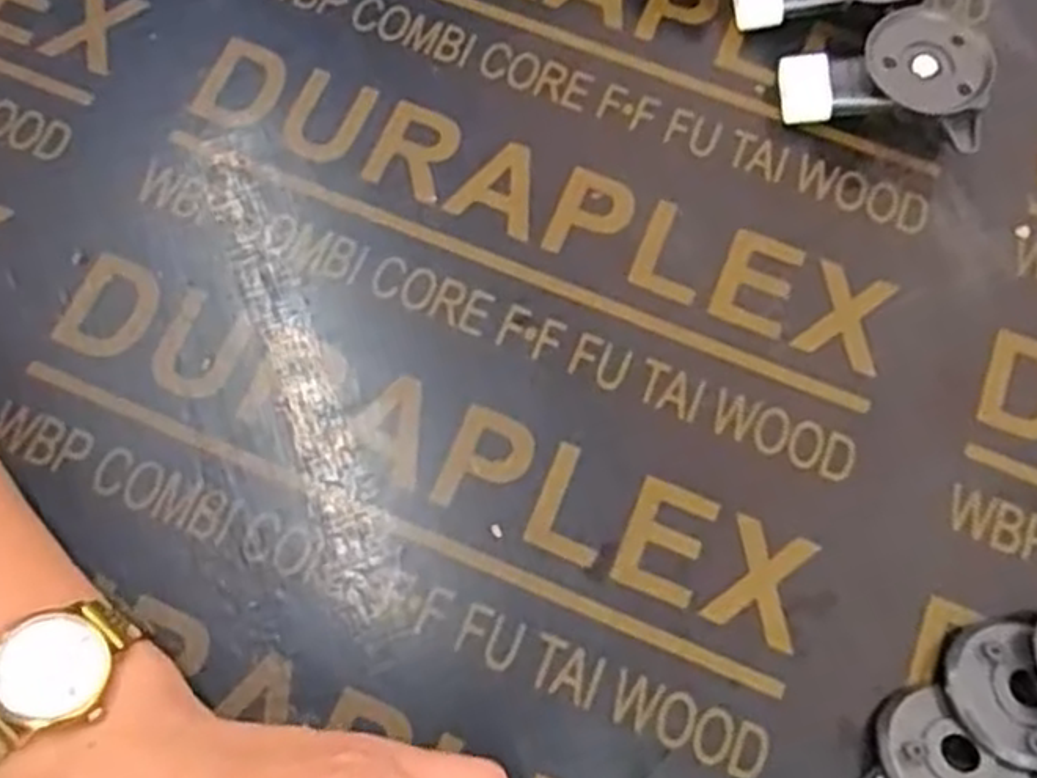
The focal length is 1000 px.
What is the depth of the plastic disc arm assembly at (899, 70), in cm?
36.0
